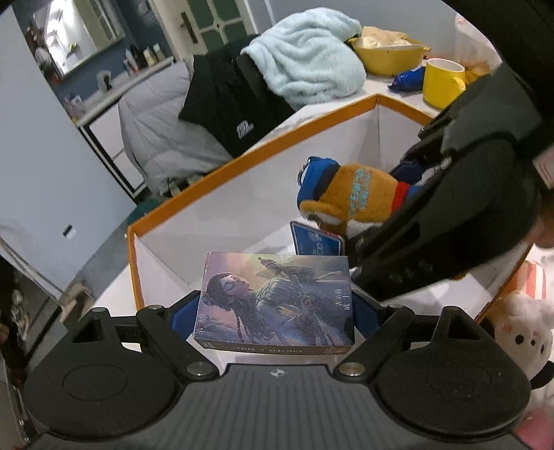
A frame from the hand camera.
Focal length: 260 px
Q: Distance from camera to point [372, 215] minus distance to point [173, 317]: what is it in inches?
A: 1.7 inches
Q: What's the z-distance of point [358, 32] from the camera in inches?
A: 18.4 inches
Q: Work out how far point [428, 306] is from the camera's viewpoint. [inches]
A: 8.1 inches
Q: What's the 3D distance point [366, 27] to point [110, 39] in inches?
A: 76.4 inches
